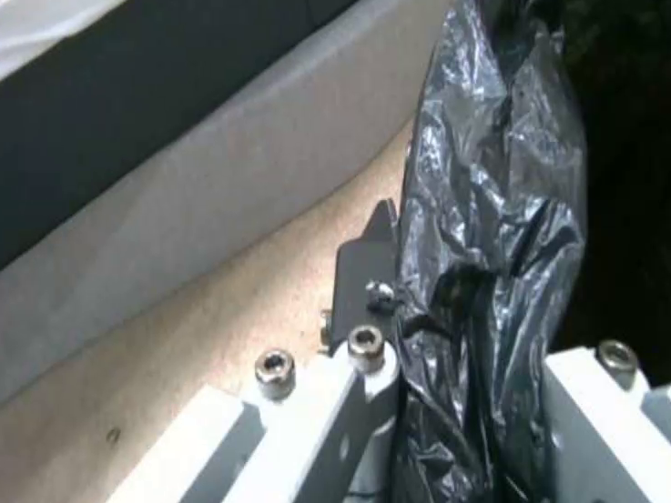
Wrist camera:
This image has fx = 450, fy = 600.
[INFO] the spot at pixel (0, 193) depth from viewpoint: 42.3 cm
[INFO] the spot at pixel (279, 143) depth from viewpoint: 60.2 cm
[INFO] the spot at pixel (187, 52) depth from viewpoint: 49.3 cm
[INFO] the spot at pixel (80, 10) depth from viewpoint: 39.6 cm
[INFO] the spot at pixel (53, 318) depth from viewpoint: 56.3 cm
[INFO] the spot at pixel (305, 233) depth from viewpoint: 65.3 cm
